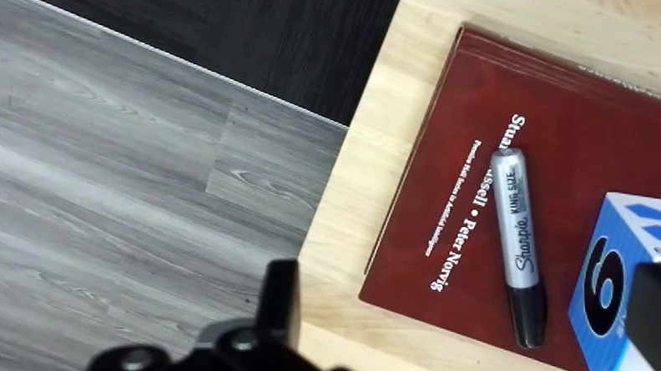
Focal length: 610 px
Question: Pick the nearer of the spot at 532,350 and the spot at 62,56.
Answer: the spot at 532,350

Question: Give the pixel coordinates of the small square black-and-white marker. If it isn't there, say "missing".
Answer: missing

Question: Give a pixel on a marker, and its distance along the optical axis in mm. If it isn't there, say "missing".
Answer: 517,240, 380 millimetres

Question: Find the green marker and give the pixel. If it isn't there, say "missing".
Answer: missing

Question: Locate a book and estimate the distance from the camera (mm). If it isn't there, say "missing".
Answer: 582,143, 372 millimetres

